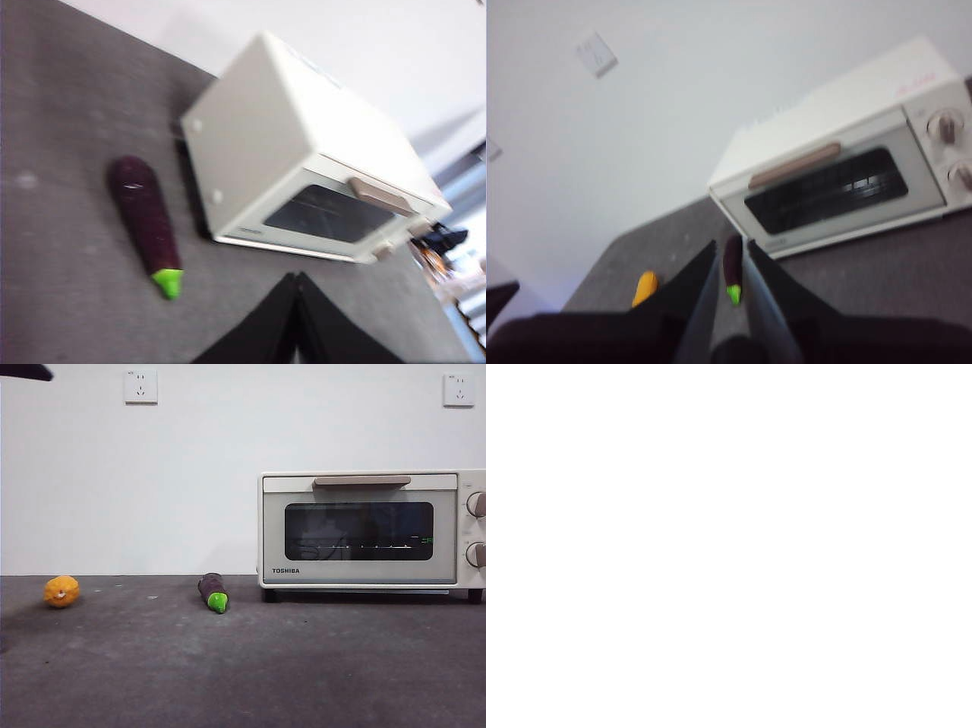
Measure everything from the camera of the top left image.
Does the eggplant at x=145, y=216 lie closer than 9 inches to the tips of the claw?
no

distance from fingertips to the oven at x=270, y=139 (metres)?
0.338

